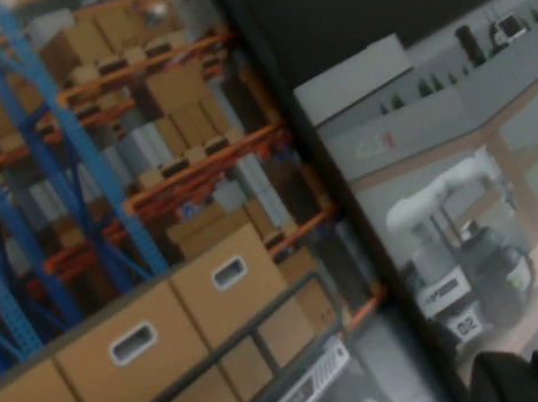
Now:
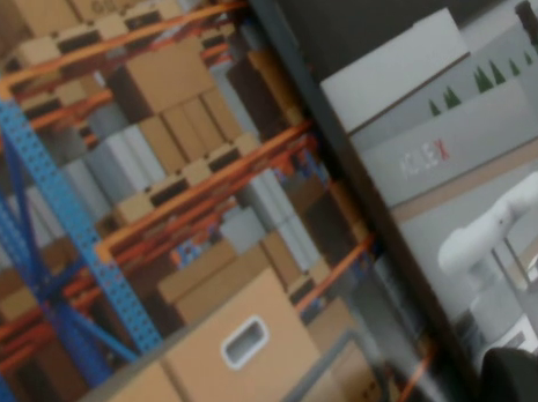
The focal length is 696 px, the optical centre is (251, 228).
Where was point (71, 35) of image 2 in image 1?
[107, 62]
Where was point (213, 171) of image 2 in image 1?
[208, 154]
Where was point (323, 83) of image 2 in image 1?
[295, 91]
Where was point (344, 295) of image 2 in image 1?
[308, 245]
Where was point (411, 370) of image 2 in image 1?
[362, 303]
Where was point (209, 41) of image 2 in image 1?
[208, 62]
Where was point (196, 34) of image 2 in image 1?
[197, 58]
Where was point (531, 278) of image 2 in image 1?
[464, 239]
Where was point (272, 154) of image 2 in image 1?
[254, 143]
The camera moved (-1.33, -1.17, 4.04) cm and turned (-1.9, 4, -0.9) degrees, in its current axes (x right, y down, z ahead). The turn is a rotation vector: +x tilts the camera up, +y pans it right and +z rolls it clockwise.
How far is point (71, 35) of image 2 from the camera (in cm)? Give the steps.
Match in image 1: (107, 62)
Lens distortion: small
With the camera's turn undone = (107, 62) rotated by (1.9, -4, 0.9) degrees = (57, 32)
Shift in x = 57 - 71 = -14 px
Pixels from centre = 57 - 251 = -194 px
Depth = (focal length · move right - pixels from centre · move ahead) / shift = (696 · (-1.33) - (-194) · 4.04) / (-14) = (-925.68 - (-783.76)) / (-14) = -141.92 / (-14) = 10.1 cm
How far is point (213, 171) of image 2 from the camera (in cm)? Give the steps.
Match in image 1: (208, 154)
Lens distortion: small
With the camera's turn undone = (208, 154) rotated by (1.9, -4, 0.9) degrees = (160, 129)
Shift in x = 160 - 213 = -53 px
Pixels from centre = 160 - 251 = -91 px
Depth = (focal length · move right - pixels from centre · move ahead) / shift = (696 · (-1.33) - (-91) · 4.04) / (-53) = (-925.68 - (-367.64)) / (-53) = -558.04 / (-53) = 10.5 cm
